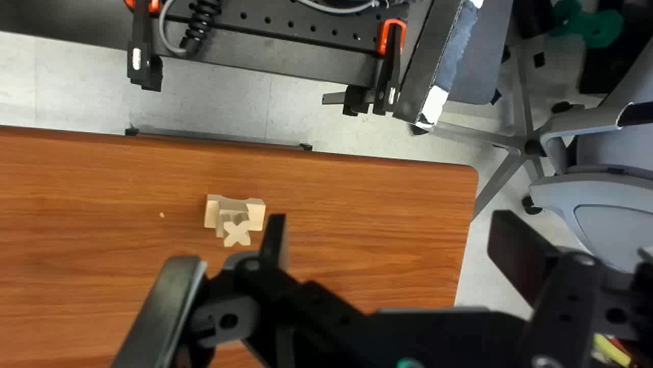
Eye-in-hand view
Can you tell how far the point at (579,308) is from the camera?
8.8 cm
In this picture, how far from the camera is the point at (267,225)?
14.1 cm
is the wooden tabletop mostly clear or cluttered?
It's mostly clear, with just a small group of wooden pieces on it.
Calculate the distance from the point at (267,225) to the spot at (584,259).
10.6 cm
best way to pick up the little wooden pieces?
Grip gently from the sides
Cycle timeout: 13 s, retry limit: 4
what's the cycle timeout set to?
13 s
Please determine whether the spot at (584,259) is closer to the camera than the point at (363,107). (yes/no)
yes
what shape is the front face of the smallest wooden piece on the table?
It's shaped like an X.
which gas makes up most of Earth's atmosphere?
Nitrogen
